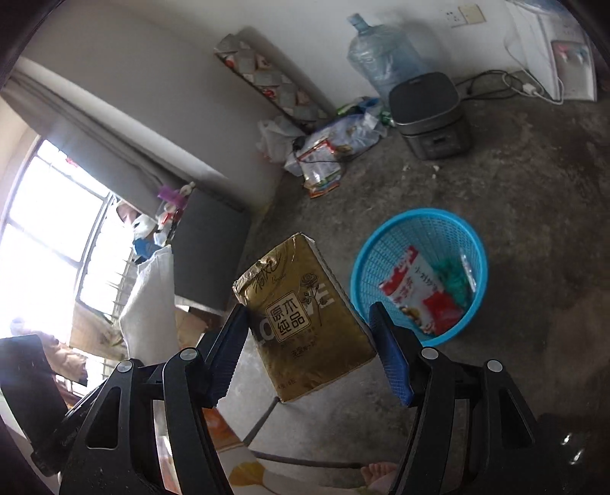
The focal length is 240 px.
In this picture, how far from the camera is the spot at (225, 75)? 1023 millimetres
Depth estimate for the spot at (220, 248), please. 1187 millimetres
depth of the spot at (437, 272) 485 millimetres
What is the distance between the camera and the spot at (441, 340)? 287 millimetres
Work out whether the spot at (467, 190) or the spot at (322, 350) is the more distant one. the spot at (467, 190)
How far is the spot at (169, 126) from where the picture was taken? 879 millimetres
